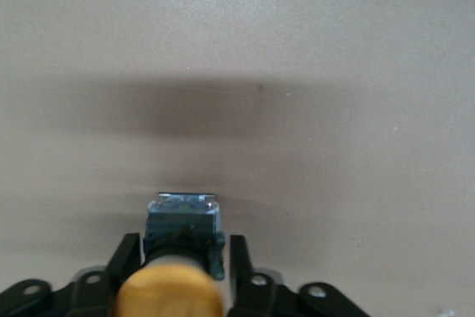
**How far the fingers are from the yellow button? I need it in cm.**
5.6

